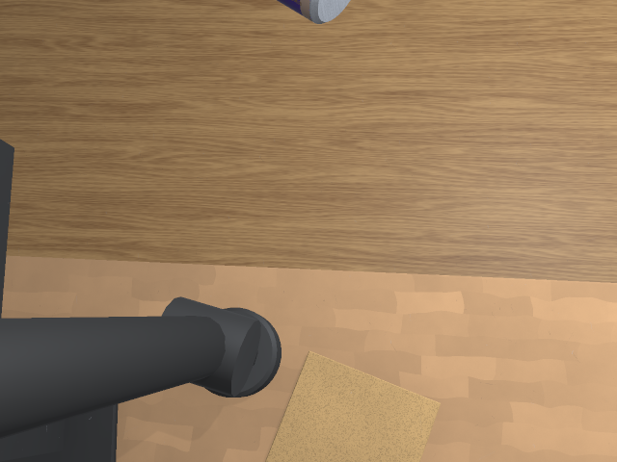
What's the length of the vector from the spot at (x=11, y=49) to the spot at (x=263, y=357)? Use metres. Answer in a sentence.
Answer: The distance of the spot at (x=11, y=49) from the spot at (x=263, y=357) is about 1.24 m.
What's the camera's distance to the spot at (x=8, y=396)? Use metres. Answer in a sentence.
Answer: From the viewpoint of this photo, the spot at (x=8, y=396) is 0.27 m away.
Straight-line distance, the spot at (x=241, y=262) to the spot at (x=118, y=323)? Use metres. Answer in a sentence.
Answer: Between the spot at (x=241, y=262) and the spot at (x=118, y=323), the distance is 1.00 m.
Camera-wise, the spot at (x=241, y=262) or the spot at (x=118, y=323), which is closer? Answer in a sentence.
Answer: Of the spot at (x=241, y=262) and the spot at (x=118, y=323), nearest the camera position is the spot at (x=118, y=323).
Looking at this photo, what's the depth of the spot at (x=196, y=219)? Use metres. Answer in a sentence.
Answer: The z-distance from the camera to the spot at (x=196, y=219) is 1.44 m.
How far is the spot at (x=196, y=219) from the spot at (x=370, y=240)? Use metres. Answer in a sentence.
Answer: The straight-line distance between the spot at (x=196, y=219) and the spot at (x=370, y=240) is 0.37 m.
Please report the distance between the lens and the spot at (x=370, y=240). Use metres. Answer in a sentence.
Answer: Seen from the camera, the spot at (x=370, y=240) lies at a depth of 1.38 m.
